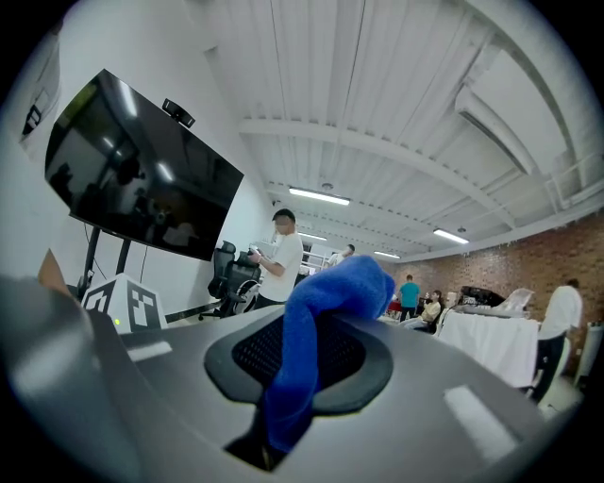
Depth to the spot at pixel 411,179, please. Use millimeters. That's 1985mm.
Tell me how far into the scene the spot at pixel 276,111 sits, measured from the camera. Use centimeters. 151.9cm from the camera.
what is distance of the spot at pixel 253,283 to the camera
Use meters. I'd estimate 1.526m.
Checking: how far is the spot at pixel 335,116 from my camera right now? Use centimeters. 143.1cm.
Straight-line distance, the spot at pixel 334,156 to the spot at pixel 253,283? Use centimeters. 210.7cm
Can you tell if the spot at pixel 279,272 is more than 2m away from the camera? No.
